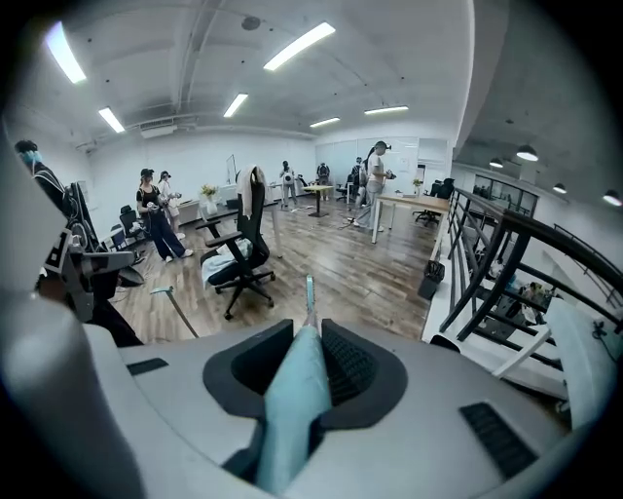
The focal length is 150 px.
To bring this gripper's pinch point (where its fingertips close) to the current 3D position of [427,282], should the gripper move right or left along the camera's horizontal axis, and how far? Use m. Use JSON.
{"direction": "right", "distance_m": 1.096}

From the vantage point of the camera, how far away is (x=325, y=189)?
3.46 meters

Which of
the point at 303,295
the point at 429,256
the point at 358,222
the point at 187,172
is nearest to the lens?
the point at 303,295

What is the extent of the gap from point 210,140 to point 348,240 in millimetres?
4892

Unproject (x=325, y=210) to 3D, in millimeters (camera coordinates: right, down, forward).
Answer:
(456, -1118, 4199)

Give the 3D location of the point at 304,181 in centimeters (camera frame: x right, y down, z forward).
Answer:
(-25.3, -289.3, 606.2)

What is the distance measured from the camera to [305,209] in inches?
174.20

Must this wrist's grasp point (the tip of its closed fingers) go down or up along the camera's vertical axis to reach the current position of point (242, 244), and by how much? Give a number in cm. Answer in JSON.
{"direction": "up", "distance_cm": 8.8}

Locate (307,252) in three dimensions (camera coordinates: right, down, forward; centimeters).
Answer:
(-4.1, 6.6, 208.0)

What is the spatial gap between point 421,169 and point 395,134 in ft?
4.45

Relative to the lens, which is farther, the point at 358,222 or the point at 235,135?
the point at 235,135

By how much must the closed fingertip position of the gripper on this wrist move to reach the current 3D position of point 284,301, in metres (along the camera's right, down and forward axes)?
(-0.228, 0.443, 1.204)

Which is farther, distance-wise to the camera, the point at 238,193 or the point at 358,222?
the point at 358,222

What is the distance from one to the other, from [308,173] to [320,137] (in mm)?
1650

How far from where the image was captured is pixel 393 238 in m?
2.39

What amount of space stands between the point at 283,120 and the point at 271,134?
0.71 m

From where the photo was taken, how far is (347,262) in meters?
1.82

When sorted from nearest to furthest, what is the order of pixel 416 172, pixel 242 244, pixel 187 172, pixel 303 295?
pixel 242 244, pixel 303 295, pixel 187 172, pixel 416 172

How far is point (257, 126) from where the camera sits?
384.7 centimetres

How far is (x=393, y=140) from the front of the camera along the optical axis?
366.3cm

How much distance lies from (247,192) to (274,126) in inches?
198.43

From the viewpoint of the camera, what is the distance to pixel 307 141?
549.0 cm

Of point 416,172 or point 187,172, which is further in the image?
point 416,172

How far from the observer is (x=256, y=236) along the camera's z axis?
3.665ft

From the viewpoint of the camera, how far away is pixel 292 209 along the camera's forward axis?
4.50 metres

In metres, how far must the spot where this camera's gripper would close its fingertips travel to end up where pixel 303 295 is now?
1.32

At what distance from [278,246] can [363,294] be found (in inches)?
47.71
